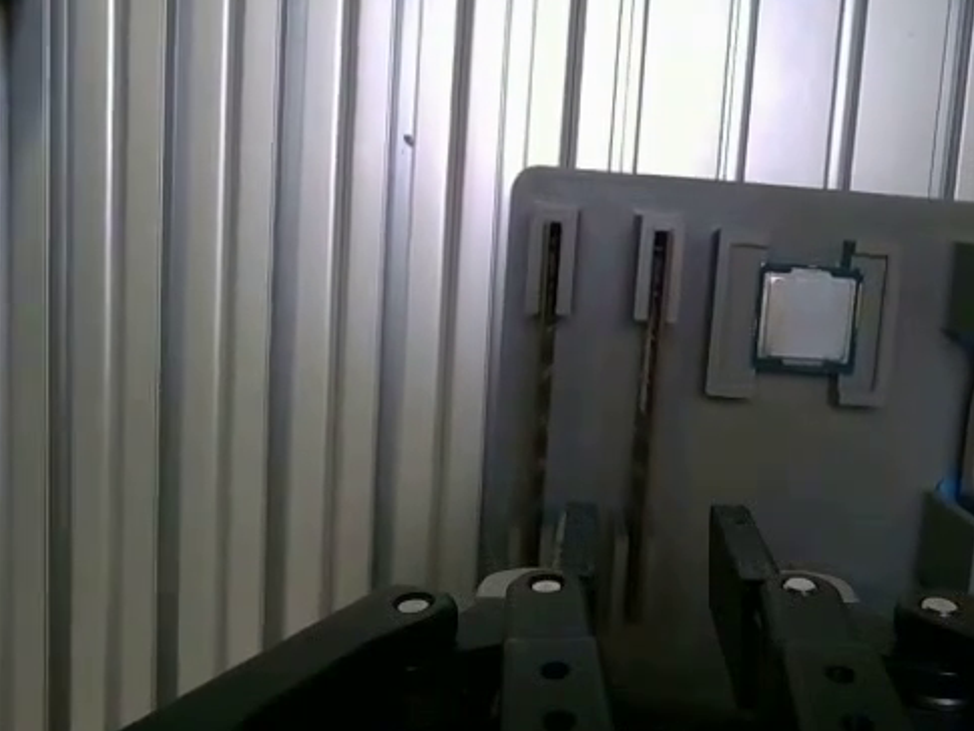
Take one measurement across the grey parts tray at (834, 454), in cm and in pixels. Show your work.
Physical size ≈ 17.1 cm
Edge pixels: (493, 419), (957, 460)
Size in pixels = √((957 − 493)² + (460 − 419)²) = 466 px
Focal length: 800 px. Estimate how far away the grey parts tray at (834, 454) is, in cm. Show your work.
Depth = focal length × physical size / size in pixels = 800 × 17.1 / 466 = 29.4 cm
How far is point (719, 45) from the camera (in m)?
0.282
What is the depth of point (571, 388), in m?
0.284
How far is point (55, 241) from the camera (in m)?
0.282
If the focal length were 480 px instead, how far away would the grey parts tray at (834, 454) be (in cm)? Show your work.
Depth = focal length × physical size / size in pixels = 480 × 17.1 / 466 = 17.6 cm
